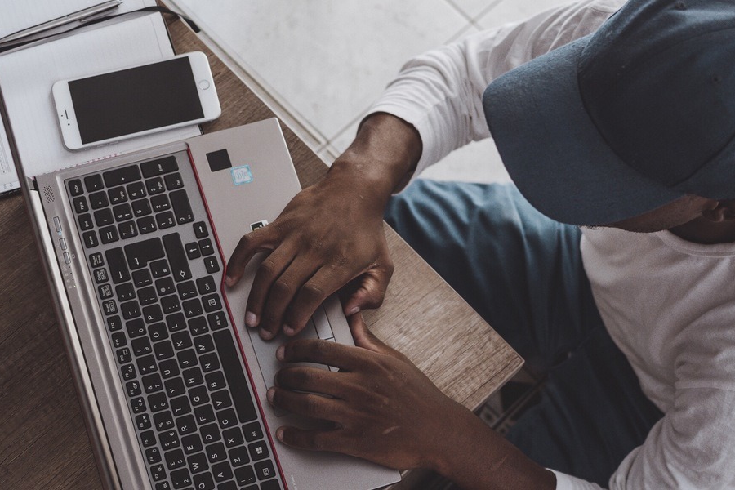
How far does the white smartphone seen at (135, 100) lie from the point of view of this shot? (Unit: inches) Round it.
39 in
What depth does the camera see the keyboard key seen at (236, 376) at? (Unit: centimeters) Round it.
91 cm
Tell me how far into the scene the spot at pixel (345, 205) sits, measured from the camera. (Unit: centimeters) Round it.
99 cm
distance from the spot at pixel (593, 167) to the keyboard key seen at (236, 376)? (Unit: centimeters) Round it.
37 cm
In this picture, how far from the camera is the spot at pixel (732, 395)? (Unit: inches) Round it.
37 in
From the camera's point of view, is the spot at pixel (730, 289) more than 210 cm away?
no
